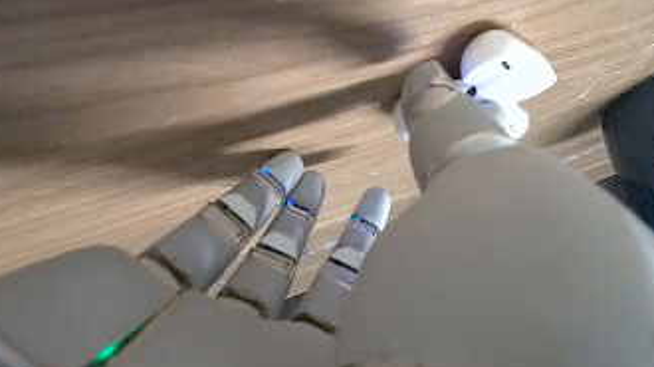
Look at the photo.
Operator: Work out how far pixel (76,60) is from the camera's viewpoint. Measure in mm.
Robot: 105mm
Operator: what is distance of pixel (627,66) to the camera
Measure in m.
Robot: 0.257m
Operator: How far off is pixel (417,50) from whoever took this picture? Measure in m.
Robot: 0.156m
